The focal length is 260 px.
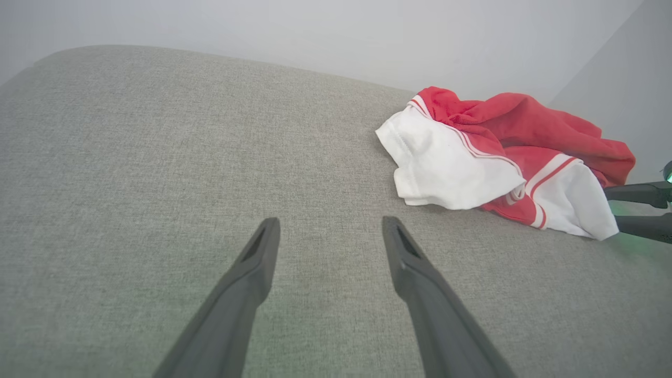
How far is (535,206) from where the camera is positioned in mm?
240

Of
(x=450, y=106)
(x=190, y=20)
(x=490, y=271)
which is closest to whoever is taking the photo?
(x=490, y=271)

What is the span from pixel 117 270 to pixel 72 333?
3.7 centimetres

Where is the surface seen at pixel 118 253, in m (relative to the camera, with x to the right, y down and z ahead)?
(-0.135, 0.046, 0.157)

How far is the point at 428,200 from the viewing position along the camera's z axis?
0.715ft

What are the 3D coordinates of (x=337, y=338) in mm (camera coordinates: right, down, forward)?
(2, 96, 154)

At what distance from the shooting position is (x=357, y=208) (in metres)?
0.212

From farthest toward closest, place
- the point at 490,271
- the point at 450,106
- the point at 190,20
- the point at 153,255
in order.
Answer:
the point at 190,20 → the point at 450,106 → the point at 490,271 → the point at 153,255

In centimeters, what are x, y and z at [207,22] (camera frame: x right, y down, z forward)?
(-23.0, -28.5, 45.7)

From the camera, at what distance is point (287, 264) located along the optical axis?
173mm

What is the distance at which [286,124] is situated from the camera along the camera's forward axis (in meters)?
0.263

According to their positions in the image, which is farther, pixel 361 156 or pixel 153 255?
pixel 361 156

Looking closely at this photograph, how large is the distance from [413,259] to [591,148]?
0.353 meters

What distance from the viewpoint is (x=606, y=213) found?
24.6cm

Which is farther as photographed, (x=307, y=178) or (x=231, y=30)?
(x=231, y=30)

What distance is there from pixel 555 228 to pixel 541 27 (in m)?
0.504

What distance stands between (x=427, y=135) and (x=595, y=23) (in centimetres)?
63.3

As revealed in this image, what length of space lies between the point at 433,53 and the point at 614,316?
0.517 meters

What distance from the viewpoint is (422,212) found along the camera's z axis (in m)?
0.225

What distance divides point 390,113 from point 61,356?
1.120 ft

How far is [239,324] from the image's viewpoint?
2.66 inches

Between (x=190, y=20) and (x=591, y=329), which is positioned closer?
(x=591, y=329)

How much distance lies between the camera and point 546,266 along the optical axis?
0.222 m
